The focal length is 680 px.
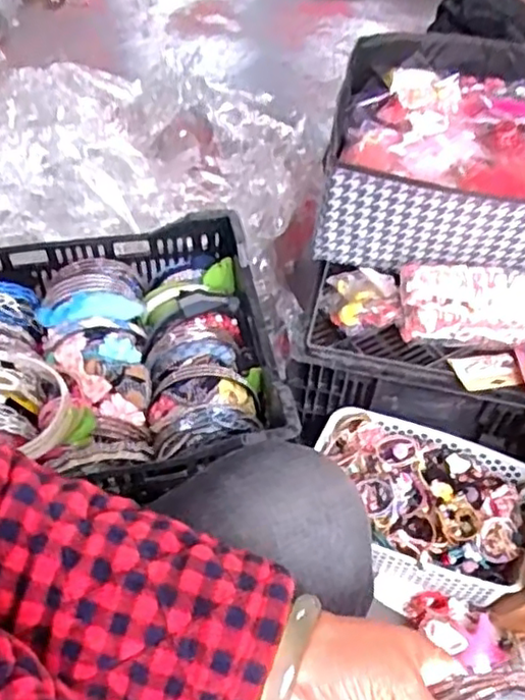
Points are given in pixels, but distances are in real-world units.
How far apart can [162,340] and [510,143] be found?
0.52m

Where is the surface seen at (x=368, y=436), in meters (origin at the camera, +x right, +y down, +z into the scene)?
(0.145, 0.120, 0.919)

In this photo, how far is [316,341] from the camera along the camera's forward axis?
94.2 centimetres

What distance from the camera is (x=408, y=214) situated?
2.894 feet

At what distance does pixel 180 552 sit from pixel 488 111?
0.83 m

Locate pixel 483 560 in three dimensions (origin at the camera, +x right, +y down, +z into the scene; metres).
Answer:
(0.270, 0.258, 0.804)

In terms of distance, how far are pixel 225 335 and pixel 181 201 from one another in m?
0.51

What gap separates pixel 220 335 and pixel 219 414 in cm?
15.1

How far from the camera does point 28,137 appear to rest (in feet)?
3.98

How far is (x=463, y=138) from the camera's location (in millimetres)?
921

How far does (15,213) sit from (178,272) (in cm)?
36.3

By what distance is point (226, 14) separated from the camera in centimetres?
198.4

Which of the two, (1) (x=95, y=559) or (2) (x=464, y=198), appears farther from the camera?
(2) (x=464, y=198)

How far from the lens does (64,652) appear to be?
30.6 centimetres

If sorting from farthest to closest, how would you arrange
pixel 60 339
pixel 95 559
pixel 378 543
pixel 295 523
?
pixel 60 339, pixel 378 543, pixel 295 523, pixel 95 559

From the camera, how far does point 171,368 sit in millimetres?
899

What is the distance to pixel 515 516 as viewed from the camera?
85.6 centimetres

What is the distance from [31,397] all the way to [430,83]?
69.6cm

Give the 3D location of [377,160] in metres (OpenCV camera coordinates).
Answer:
(0.149, -0.241, 0.912)

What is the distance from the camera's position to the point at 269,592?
12.68 inches

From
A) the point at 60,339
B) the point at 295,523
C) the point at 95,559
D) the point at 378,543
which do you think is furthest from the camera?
the point at 60,339

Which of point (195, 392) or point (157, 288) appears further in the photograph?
point (157, 288)

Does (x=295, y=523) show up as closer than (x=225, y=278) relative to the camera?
Yes
